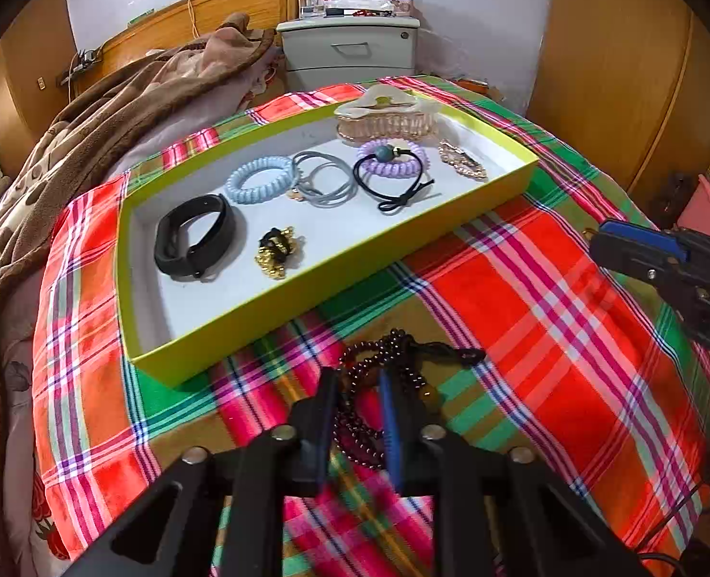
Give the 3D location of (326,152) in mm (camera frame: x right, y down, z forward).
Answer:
(-24, -112, 225)

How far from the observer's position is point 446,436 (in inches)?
2.89

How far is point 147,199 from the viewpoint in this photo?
17.7 cm

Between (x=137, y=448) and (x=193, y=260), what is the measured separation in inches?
4.16

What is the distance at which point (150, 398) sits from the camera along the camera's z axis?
0.380ft

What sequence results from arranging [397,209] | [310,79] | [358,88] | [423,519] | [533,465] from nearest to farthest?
[533,465]
[423,519]
[397,209]
[358,88]
[310,79]

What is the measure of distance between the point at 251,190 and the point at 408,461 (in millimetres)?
183

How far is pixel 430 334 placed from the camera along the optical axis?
0.442 ft

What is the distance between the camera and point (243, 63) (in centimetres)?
49.5

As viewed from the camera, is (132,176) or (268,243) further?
(132,176)

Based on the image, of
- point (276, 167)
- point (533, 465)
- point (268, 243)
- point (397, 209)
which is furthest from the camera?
point (276, 167)

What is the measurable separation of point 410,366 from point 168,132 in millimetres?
545

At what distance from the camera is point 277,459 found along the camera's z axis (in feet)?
0.214

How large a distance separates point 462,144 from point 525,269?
141 millimetres

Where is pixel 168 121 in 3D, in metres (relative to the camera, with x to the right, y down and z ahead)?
(-0.337, -0.305, 0.391)

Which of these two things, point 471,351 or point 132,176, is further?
point 132,176

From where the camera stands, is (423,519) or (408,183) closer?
(423,519)

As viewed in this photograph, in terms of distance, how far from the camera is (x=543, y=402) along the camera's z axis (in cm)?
11.2

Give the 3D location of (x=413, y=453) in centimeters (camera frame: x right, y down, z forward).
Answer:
(1.6, 4.5, 7.1)

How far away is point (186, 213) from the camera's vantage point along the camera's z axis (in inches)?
7.03

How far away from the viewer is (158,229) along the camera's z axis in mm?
158

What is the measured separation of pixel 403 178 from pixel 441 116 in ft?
0.323

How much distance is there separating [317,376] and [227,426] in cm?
4.7
